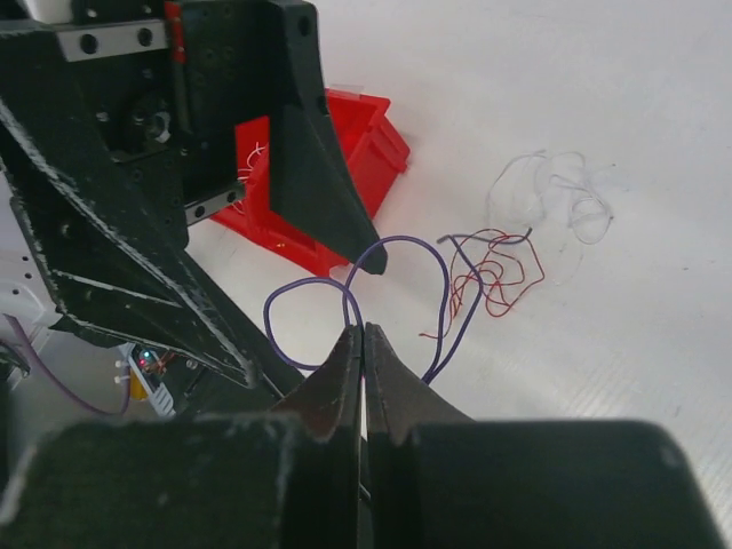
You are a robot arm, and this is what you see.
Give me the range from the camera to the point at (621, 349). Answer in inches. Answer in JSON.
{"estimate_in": 12.7}
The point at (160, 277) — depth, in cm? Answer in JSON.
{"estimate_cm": 14.4}
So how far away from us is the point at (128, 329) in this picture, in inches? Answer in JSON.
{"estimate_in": 6.5}
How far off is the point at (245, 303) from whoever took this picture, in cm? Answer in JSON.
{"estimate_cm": 53.7}
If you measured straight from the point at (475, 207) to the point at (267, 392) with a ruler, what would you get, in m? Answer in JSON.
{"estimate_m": 0.287}
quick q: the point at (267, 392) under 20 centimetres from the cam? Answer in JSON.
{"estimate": false}
